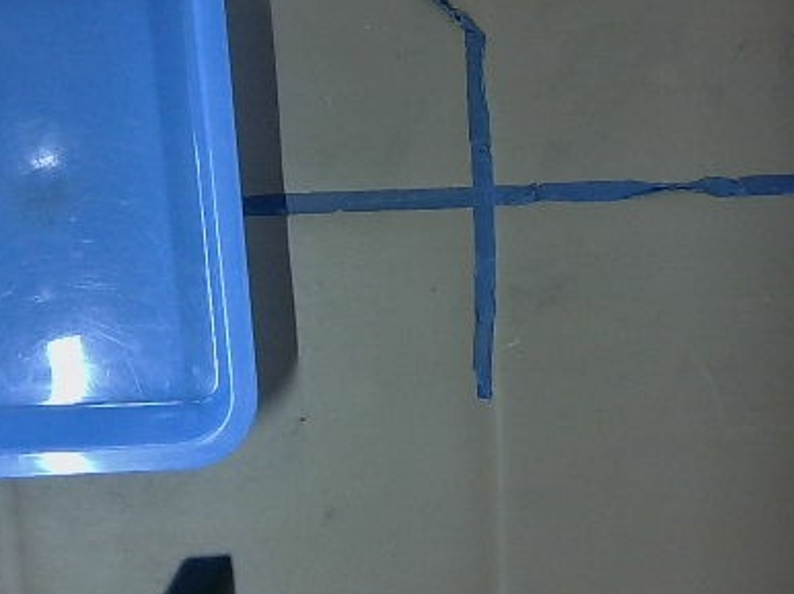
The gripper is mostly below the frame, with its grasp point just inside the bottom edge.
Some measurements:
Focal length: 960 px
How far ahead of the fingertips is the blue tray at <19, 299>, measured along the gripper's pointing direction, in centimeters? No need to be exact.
31 centimeters.
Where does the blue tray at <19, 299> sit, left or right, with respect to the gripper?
Left.
